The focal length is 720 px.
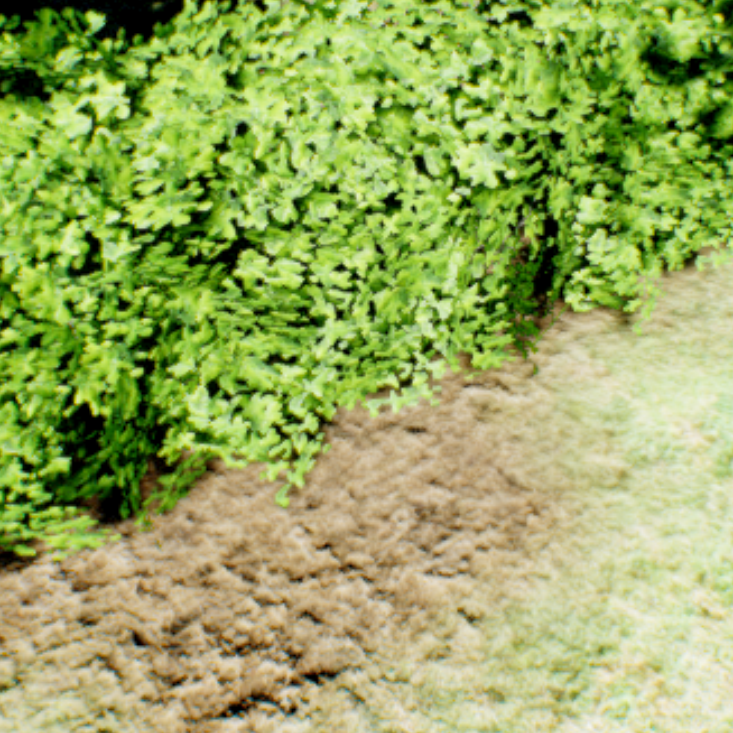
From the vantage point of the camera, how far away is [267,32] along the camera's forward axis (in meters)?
3.53

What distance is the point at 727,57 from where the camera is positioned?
3627mm

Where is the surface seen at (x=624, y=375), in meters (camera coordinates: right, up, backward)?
(1.72, -0.02, -4.79)

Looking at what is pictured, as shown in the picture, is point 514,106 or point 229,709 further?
point 229,709

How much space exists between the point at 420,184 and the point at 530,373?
1946 millimetres

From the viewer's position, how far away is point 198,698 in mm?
3544

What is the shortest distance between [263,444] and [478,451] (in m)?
1.33

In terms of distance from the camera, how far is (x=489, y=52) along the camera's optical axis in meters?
2.96

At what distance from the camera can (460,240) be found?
12.3 feet

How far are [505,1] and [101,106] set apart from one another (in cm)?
244

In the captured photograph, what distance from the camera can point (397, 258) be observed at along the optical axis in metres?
3.51

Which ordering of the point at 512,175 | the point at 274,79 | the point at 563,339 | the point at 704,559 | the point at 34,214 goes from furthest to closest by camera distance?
1. the point at 563,339
2. the point at 704,559
3. the point at 512,175
4. the point at 274,79
5. the point at 34,214

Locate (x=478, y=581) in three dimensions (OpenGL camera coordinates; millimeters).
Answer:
(586, -1065, -3906)

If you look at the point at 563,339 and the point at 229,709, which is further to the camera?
the point at 563,339

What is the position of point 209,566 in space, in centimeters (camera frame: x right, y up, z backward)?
(-80, -98, -393)

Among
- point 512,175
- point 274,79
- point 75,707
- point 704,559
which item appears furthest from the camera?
point 704,559

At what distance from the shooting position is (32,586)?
3.84 m

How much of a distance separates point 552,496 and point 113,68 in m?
3.20

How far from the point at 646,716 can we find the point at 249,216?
2877mm

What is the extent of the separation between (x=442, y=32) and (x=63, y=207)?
2.37 meters

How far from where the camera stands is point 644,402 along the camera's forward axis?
4658 millimetres

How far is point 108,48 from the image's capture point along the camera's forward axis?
307 cm

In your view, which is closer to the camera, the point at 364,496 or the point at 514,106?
the point at 514,106
